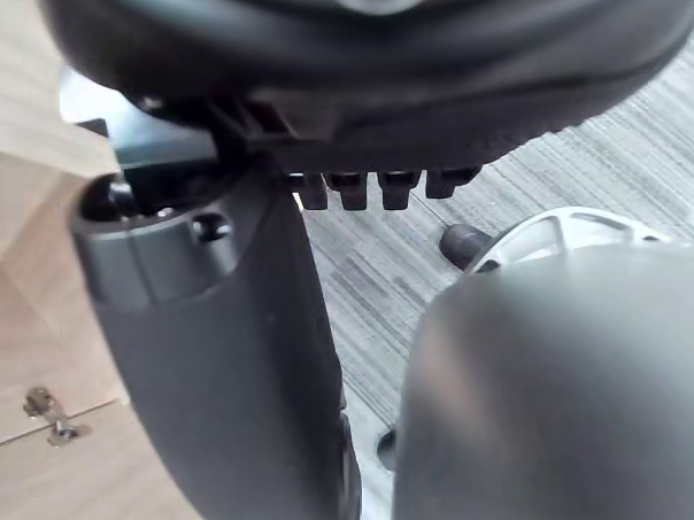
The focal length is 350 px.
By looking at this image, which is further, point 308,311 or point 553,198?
point 553,198

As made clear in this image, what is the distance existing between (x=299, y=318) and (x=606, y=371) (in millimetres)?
67

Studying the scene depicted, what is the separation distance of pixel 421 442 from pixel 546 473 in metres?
0.035

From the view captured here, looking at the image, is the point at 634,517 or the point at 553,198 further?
the point at 553,198

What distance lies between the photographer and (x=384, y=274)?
23.10 inches

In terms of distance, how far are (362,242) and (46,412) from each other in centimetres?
53.6

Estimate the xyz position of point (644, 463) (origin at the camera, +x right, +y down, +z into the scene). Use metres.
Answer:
(0.070, 0.048, 0.078)

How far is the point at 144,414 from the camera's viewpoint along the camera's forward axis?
62 mm

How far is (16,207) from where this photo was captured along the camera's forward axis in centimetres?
60.5

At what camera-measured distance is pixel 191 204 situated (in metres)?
0.052

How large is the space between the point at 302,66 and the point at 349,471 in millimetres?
98

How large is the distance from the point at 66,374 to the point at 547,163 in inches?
33.42

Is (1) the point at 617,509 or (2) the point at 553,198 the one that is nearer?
(1) the point at 617,509

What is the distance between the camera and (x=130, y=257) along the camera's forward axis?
4.9 cm

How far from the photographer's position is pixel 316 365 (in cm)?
7.3

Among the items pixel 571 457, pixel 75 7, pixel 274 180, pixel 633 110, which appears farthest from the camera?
pixel 633 110

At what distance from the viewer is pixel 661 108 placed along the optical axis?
1.668ft

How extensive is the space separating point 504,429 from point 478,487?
3.7cm

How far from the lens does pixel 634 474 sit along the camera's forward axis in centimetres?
7.7

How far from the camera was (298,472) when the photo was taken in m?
0.071

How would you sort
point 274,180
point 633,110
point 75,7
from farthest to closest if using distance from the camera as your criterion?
point 633,110, point 274,180, point 75,7

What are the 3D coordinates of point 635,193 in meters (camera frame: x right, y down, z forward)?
(0.438, -0.101, 0.509)

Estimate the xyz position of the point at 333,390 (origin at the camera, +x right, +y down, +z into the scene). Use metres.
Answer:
(-0.003, 0.032, 0.084)
